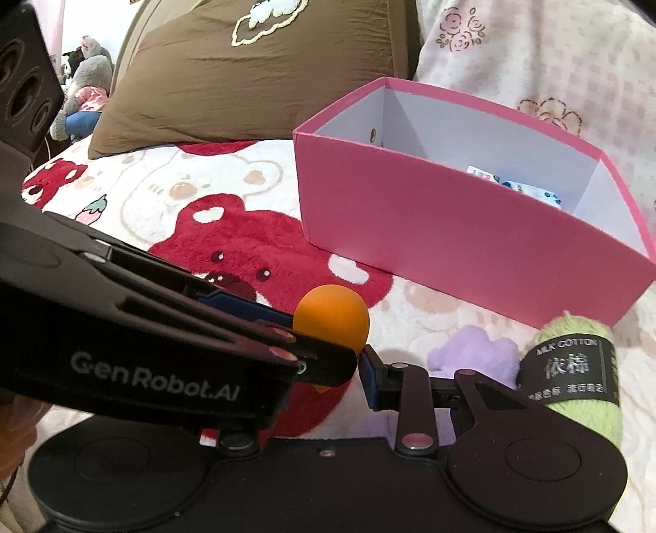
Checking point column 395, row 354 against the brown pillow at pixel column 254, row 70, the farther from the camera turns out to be the brown pillow at pixel column 254, row 70.
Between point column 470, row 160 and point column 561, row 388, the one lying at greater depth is point column 470, row 160.
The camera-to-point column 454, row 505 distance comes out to 38 mm.
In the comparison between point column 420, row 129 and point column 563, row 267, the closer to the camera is point column 563, row 267.
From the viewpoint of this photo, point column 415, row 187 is 178 mm away.
